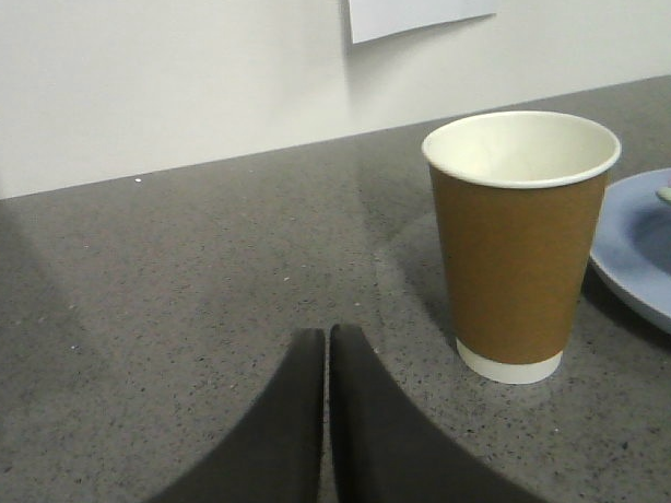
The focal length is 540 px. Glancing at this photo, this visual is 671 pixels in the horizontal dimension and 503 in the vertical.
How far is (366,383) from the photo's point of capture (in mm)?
91

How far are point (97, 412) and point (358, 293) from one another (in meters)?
0.18

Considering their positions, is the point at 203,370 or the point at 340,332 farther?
the point at 203,370

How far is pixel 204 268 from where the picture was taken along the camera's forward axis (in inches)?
17.43

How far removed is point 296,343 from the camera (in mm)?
104

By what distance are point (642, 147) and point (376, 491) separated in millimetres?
579

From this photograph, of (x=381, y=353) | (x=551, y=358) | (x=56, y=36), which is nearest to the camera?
(x=551, y=358)

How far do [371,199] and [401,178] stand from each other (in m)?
0.05

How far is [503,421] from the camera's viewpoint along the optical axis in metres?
0.29

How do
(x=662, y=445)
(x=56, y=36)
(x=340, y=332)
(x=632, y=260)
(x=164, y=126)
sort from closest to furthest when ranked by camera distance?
(x=340, y=332) < (x=662, y=445) < (x=632, y=260) < (x=56, y=36) < (x=164, y=126)

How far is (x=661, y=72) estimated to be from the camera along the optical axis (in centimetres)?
71.3

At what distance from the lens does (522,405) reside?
0.963 ft

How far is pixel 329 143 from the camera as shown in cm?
65.1

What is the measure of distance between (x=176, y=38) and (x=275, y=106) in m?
0.13

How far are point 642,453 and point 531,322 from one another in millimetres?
76

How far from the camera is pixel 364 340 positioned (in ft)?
0.36

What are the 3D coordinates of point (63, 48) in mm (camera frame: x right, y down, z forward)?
(-282, -210, 547)

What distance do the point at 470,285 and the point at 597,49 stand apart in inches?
21.40

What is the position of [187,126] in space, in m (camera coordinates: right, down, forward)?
(-0.172, -0.145, 0.616)

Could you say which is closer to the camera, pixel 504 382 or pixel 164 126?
pixel 504 382

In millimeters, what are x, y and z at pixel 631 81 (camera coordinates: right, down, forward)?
(385, -222, 708)

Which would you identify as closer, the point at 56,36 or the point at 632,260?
the point at 632,260

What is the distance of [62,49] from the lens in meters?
0.55
